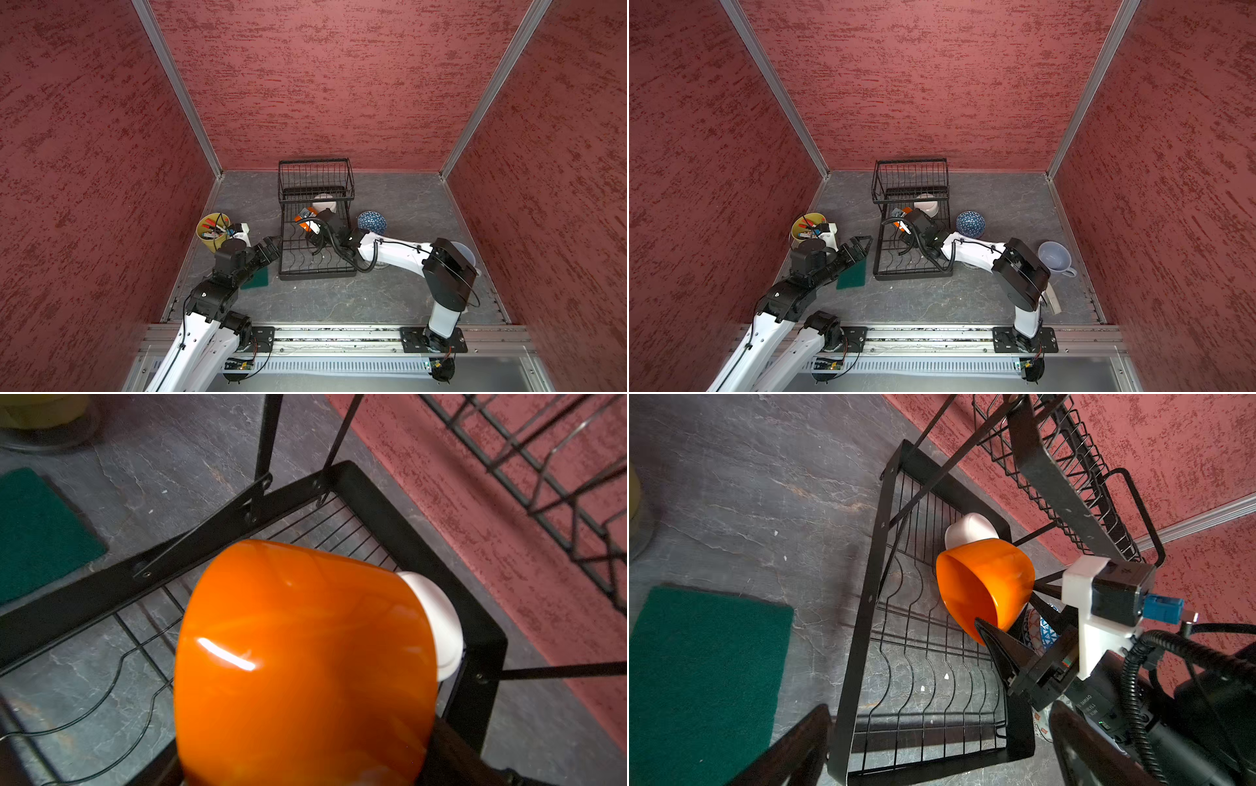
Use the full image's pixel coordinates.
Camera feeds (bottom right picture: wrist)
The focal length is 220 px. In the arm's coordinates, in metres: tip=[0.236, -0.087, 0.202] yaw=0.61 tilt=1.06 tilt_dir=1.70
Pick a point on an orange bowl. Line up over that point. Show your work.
Orange bowl: pixel (988, 584)
Where the gripper would land: (820, 703)
Offset right in the image ≈ 0.091 m
Offset up in the image ≈ 0.097 m
Image right, in the arm's axes = (cos(yaw), sin(yaw)) = (cos(0.61), sin(0.61)) = (0.820, 0.573)
Image up, in the arm's axes = (-sin(yaw), cos(yaw)) = (-0.573, 0.820)
Move = offset right × image right + offset up × image up = 0.091 × (0.820, 0.573) + 0.097 × (-0.573, 0.820) = (0.019, 0.132) m
Target = tip + move = (0.236, -0.087) + (0.019, 0.132) = (0.255, 0.045) m
Length of the move = √(0.019² + 0.132²) = 0.133 m
Lined up before the move (within 0.02 m)? 0.133 ≥ 0.02, so no
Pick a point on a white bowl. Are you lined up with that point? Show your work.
White bowl: pixel (968, 528)
Where the gripper would land: (820, 703)
Offset right in the image ≈ 0.160 m
Offset up in the image ≈ 0.242 m
Image right, in the arm's axes = (cos(yaw), sin(yaw)) = (cos(0.61), sin(0.61)) = (0.820, 0.573)
Image up, in the arm's axes = (-sin(yaw), cos(yaw)) = (-0.573, 0.820)
Move = offset right × image right + offset up × image up = 0.160 × (0.820, 0.573) + 0.242 × (-0.573, 0.820) = (-0.007, 0.290) m
Target = tip + move = (0.236, -0.087) + (-0.007, 0.290) = (0.229, 0.203) m
Length of the move = √((-0.007)² + 0.290²) = 0.290 m
Lined up (within 0.02 m)? 0.290 ≥ 0.02, so no
